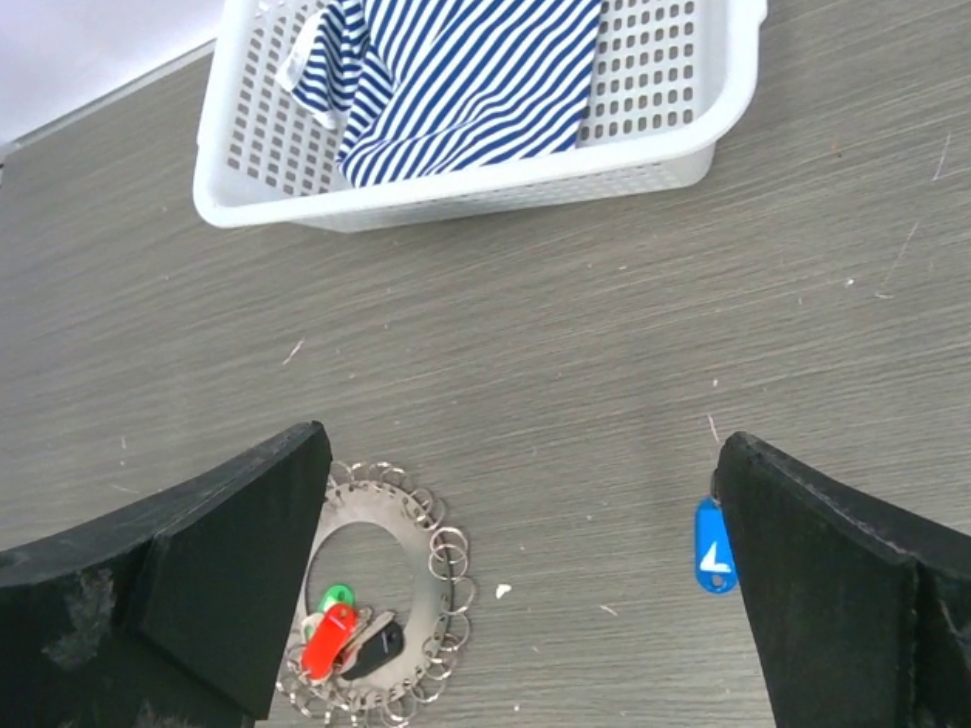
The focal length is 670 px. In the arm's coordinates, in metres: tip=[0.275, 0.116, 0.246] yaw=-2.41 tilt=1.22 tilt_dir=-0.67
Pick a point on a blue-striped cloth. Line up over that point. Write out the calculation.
Blue-striped cloth: at (458, 64)
Where the gripper would land: (712, 520)
Error right in the picture ≈ -0.128 m
Error up in the picture ≈ 0.293 m
Picture right, in the arm's axes = (cos(yaw), sin(yaw)) = (cos(-2.41), sin(-2.41)) = (-0.744, -0.668)
Picture up, in the arm's axes = (-sin(yaw), cos(yaw)) = (0.668, -0.744)
Move = error right × picture right + error up × picture up = -0.128 × (-0.744, -0.668) + 0.293 × (0.668, -0.744) = (0.291, -0.132) m
New position = tip + move = (0.275, 0.116) + (0.291, -0.132) = (0.566, -0.016) m
Length of the move = √(0.291² + (-0.132)²) = 0.320 m
Lined up before the move (within 0.02 m)? 0.320 ≥ 0.02, so no
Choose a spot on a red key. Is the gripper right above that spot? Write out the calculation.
Red key: at (325, 640)
Where the gripper would land: (712, 520)
Error right in the picture ≈ -0.244 m
Error up in the picture ≈ -0.066 m
Picture right, in the arm's axes = (cos(yaw), sin(yaw)) = (cos(-2.41), sin(-2.41)) = (-0.744, -0.668)
Picture up, in the arm's axes = (-sin(yaw), cos(yaw)) = (0.668, -0.744)
Move = error right × picture right + error up × picture up = -0.244 × (-0.744, -0.668) + (-0.066) × (0.668, -0.744) = (0.137, 0.212) m
New position = tip + move = (0.275, 0.116) + (0.137, 0.212) = (0.412, 0.328) m
Length of the move = √(0.137² + 0.212²) = 0.252 m
Lined up (within 0.02 m)? 0.252 ≥ 0.02, so no
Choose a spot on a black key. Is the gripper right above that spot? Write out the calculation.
Black key: at (378, 648)
Where the gripper would land: (712, 520)
Error right in the picture ≈ -0.208 m
Error up in the picture ≈ -0.070 m
Picture right, in the arm's axes = (cos(yaw), sin(yaw)) = (cos(-2.41), sin(-2.41)) = (-0.744, -0.668)
Picture up, in the arm's axes = (-sin(yaw), cos(yaw)) = (0.668, -0.744)
Move = error right × picture right + error up × picture up = -0.208 × (-0.744, -0.668) + (-0.070) × (0.668, -0.744) = (0.108, 0.191) m
New position = tip + move = (0.275, 0.116) + (0.108, 0.191) = (0.383, 0.307) m
Length of the move = √(0.108² + 0.191²) = 0.219 m
Lined up (within 0.02 m)? 0.219 ≥ 0.02, so no
